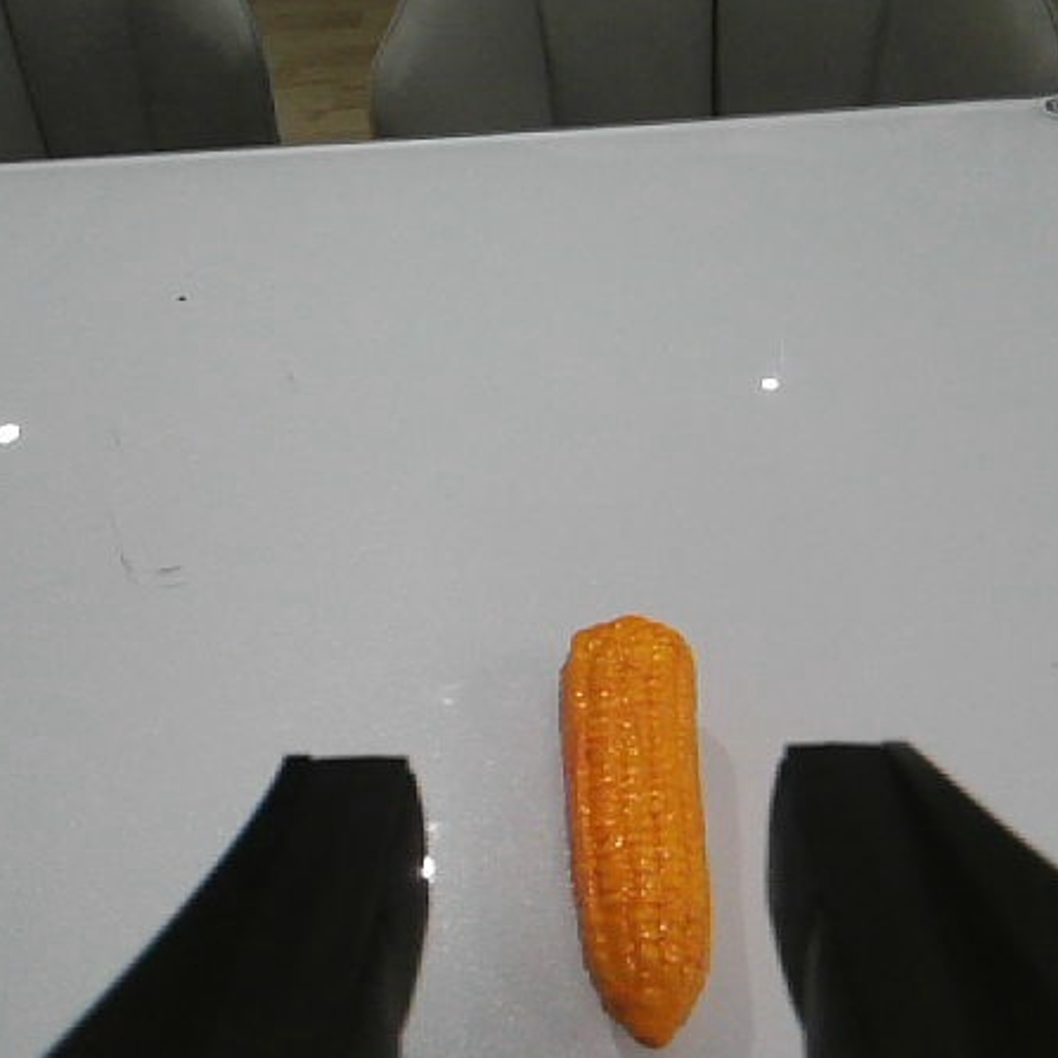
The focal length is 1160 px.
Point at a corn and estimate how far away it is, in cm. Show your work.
Position in the image: (628, 678)
Opposite edges: (622, 619), (652, 1044)
Size in pixels = √((652 − 622)² + (1044 − 619)²) = 426 px
Real size ≈ 13.2 cm
Distance from the camera = focal length × real size ÷ size in pixels = 1160 × 13.2 ÷ 426 = 35.9 cm
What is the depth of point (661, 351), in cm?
58.4
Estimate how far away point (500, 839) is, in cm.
38.7
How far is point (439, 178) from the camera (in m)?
0.74
